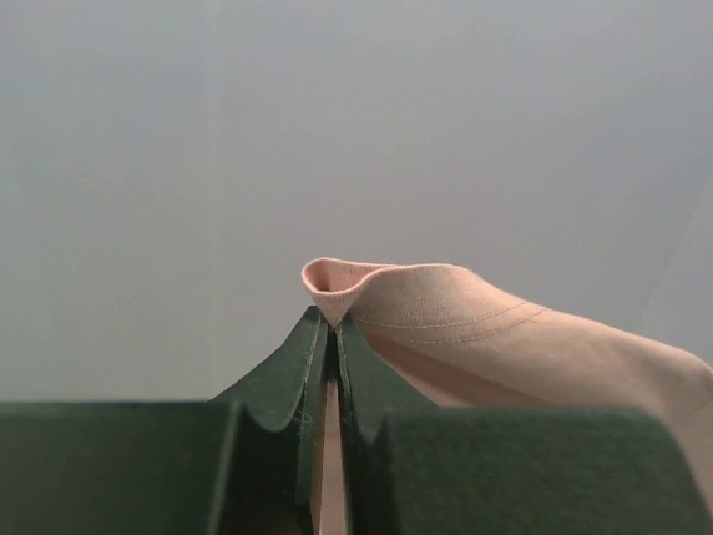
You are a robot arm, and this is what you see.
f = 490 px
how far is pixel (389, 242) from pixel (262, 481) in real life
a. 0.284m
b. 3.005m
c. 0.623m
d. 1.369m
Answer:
c. 0.623m
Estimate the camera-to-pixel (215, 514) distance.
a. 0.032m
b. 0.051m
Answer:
a. 0.032m
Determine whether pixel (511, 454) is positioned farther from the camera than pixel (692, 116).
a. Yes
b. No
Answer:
b. No
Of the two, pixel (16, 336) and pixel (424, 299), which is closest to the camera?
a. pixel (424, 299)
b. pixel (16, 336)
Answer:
a. pixel (424, 299)
